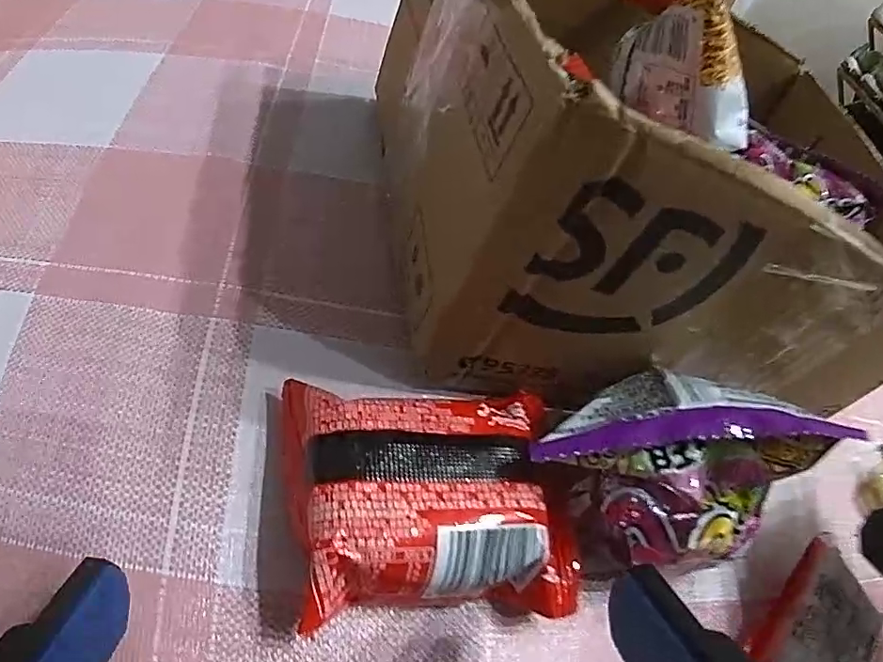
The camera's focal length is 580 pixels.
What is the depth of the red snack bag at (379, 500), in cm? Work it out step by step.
Actual size ≈ 7.0 cm
Edges: (288, 507), (542, 489)
Apparent size = √((542 − 288)² + (507 − 489)²) = 255 px
Depth = focal length × actual size / apparent size = 580 × 7.0 / 255 = 15.9 cm
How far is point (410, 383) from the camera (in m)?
0.20
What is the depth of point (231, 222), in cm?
21.5
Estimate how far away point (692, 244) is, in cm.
12.5
